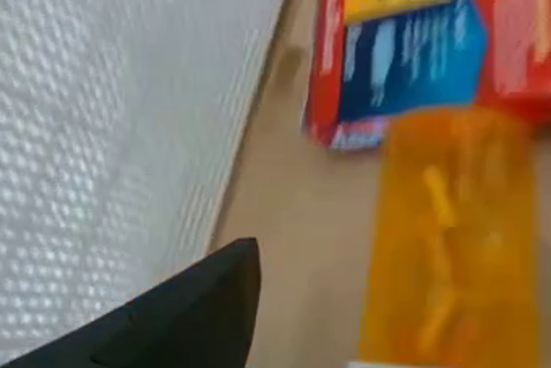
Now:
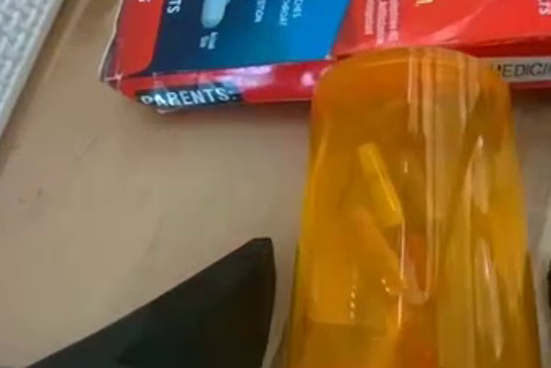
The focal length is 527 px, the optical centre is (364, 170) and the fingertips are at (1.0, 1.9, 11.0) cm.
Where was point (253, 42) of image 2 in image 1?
[410, 99]
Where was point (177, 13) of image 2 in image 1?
[351, 79]
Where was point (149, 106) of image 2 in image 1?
[337, 148]
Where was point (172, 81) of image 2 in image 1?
[352, 129]
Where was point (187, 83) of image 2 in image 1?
[363, 130]
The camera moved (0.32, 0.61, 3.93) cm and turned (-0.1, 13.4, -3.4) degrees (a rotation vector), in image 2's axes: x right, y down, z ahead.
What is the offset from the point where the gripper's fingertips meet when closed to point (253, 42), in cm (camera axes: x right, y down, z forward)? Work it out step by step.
Same point in image 1: (410, 99)
Lens distortion: small
With the camera's turn undone = (410, 99) rotated by (0.1, -13.4, 3.4) degrees = (290, 97)
Shift in y = 97 - 42 = 55 px
Pixels from centre = 97 - 170 = -73 px
Depth = (focal length · move down - pixels from centre · move ahead) / shift = (527 · 0.61 - (-73) · 3.93) / 55 = (321.47 - (-286.89)) / 55 = 608.36 / 55 = 11.1 cm
Right of the camera = (x - centre x) · depth / focal length = (253 - 364) · 11.1 / 527 = -2.3 cm
Down from the camera = (y - centre y) · depth / focal length = (42 - 170) · 11.1 / 527 = -2.7 cm
Offset = (right, down, depth) - fingertips = (-2.3, -2.7, 11.1) - (1.0, 1.9, 11.0) = (-3.3, -4.6, 0.1) cm
Would closing now pinch that exact spot? no
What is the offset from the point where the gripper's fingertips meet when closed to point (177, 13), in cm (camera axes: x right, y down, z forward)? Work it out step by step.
Same point in image 1: (351, 79)
Lens distortion: small
With the camera's turn undone = (351, 79) rotated by (0.1, -13.4, 3.4) degrees = (230, 71)
Shift in y = 71 - 13 = 58 px
Pixels from centre = 71 - 170 = -99 px
Depth = (focal length · move down - pixels from centre · move ahead) / shift = (527 · 0.61 - (-99) · 3.93) / 58 = (321.47 - (-389.07)) / 58 = 710.54 / 58 = 12.3 cm
Right of the camera = (x - centre x) · depth / focal length = (177 - 364) · 12.3 / 527 = -4.4 cm
Down from the camera = (y - centre y) · depth / focal length = (13 - 170) · 12.3 / 527 = -3.7 cm
Offset = (right, down, depth) - fingertips = (-4.4, -3.7, 12.3) - (1.0, 1.9, 11.0) = (-5.4, -5.6, 1.3) cm
Would closing now pinch that exact spot? no
